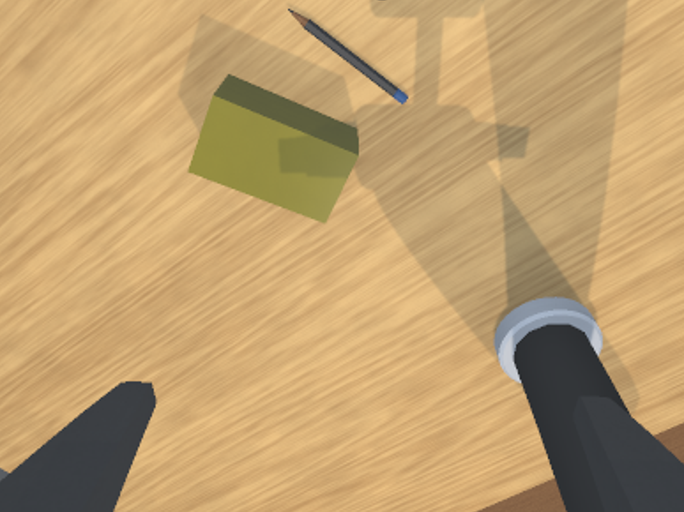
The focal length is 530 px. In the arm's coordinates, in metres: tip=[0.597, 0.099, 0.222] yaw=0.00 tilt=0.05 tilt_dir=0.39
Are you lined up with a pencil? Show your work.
Pencil: at (350, 57)
Spot straight below the gripper: (353, 65)
Gap right in the image ≈ -0.002 m
Gap up in the image ≈ 0.005 m
Image right, in the arm's axes = (cos(yaw), sin(yaw)) = (cos(0.00), sin(0.00)) = (1.000, 0.000)
Image up, in the arm's axes = (-sin(yaw), cos(yaw)) = (0.000, 1.000)
Move = gap right · image right + gap up · image up = -0.002 · (1.000, 0.000) + 0.005 · (0.000, 1.000) = (-0.002, 0.005) m
Goal = tip + move = (0.597, 0.099) + (-0.002, 0.005) = (0.595, 0.104) m
Distance to move = √((-0.002)² + 0.005²) = 0.005 m
Lined up (within 0.02 m)? 0.005 < 0.02, so yes
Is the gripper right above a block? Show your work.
Block: at (274, 149)
Spot straight below the gripper: (353, 65)
Gap right in the image ≈ -0.049 m
Gap up in the image ≈ -0.042 m
Image right, in the arm's axes = (cos(yaw), sin(yaw)) = (cos(0.00), sin(0.00)) = (1.000, 0.000)
Image up, in the arm's axes = (-sin(yaw), cos(yaw)) = (0.000, 1.000)
Move = gap right · image right + gap up · image up = -0.049 · (1.000, 0.000) + (-0.042) · (0.000, 1.000) = (-0.049, -0.042) m
Goal = tip + move = (0.597, 0.099) + (-0.049, -0.042) = (0.548, 0.057) m
Distance to move = √((-0.049)² + (-0.042)²) = 0.065 m
Lined up (within 0.02 m)? 0.065 ≥ 0.02, so no
